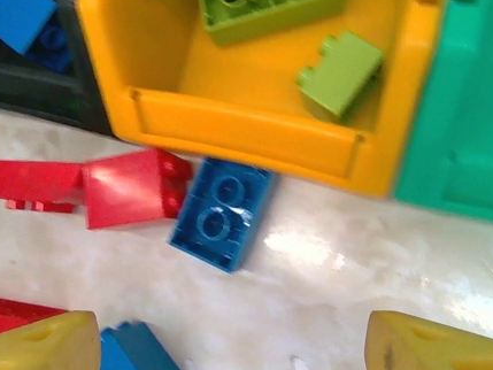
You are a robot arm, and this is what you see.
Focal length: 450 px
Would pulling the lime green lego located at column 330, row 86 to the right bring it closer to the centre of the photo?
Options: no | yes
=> no
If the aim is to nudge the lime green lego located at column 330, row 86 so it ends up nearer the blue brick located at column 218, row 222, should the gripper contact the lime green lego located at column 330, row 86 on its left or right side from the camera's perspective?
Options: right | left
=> right
